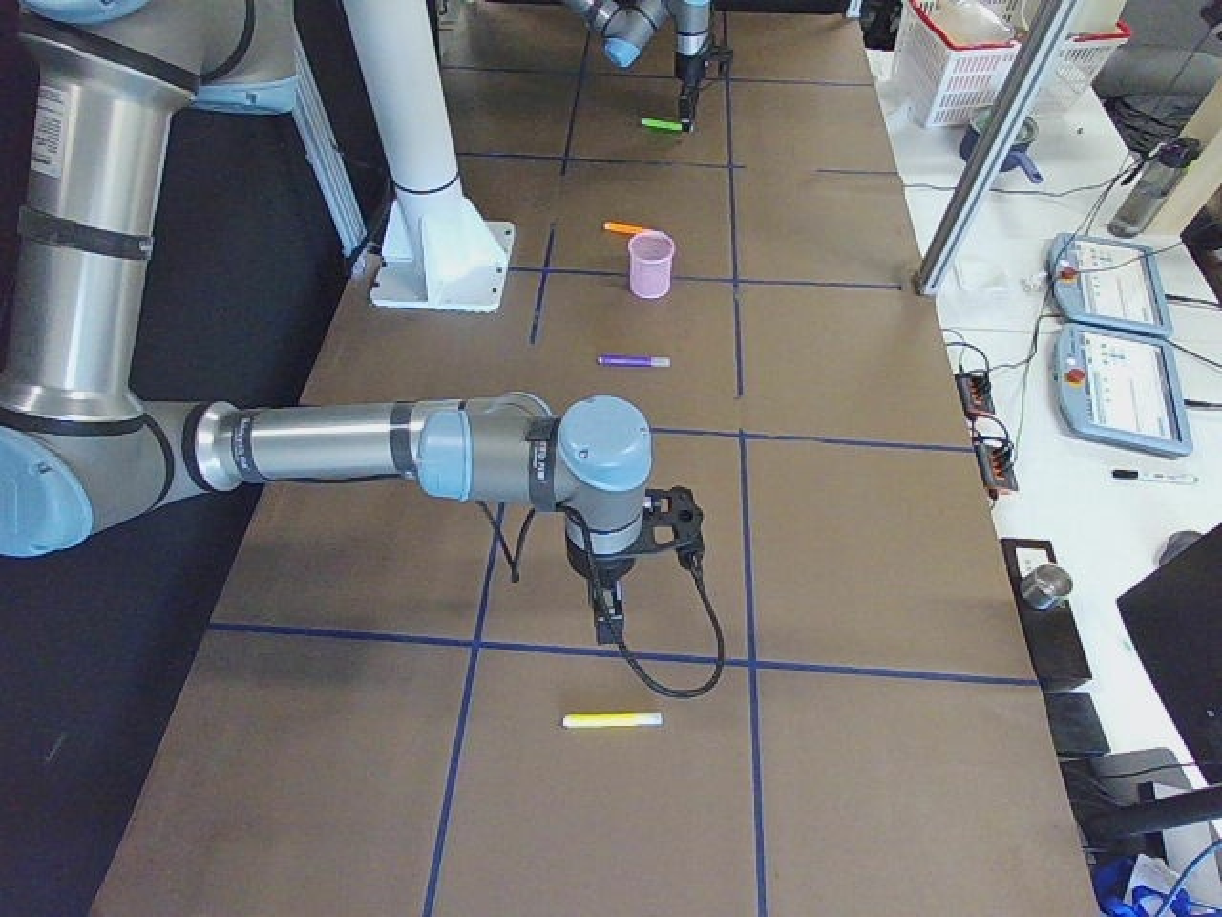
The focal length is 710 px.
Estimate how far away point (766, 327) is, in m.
1.391
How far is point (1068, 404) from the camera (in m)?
1.380
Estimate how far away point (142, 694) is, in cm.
104.9
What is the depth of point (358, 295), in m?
1.436
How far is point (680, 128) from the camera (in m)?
1.769
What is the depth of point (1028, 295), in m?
1.593
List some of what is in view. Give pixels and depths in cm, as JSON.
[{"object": "white plastic basket", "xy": [951, 54], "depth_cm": 180.1}, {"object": "aluminium frame post", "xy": [928, 279], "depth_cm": 141.3}, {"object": "dark water bottle", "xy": [1150, 182], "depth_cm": 164.5}]
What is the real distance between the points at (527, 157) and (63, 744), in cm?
144.1
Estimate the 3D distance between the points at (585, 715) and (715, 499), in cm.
40.2
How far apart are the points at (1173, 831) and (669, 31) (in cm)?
171.3
